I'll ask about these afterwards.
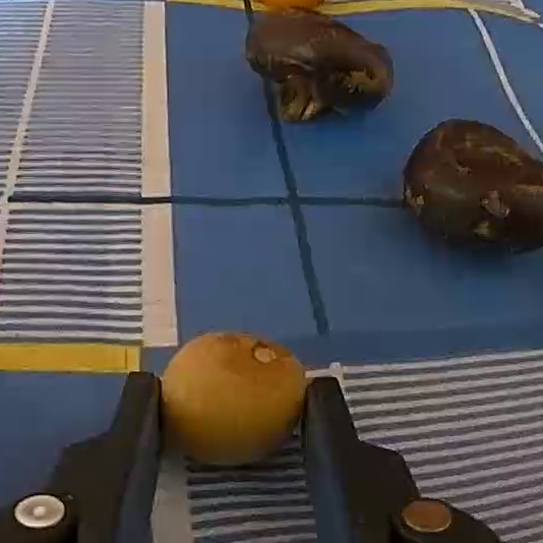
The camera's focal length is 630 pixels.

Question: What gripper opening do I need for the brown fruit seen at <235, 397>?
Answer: about 2.6 cm

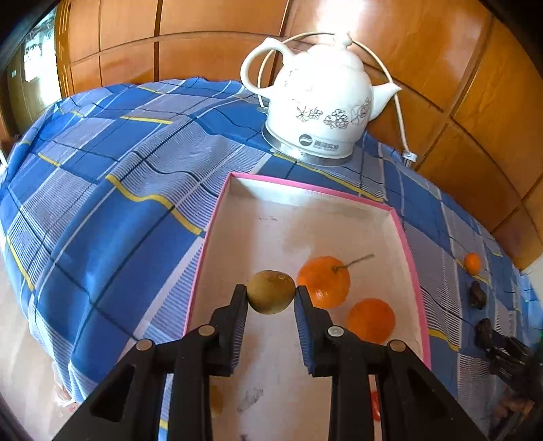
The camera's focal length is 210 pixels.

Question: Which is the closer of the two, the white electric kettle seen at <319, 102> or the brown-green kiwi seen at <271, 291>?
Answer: the brown-green kiwi

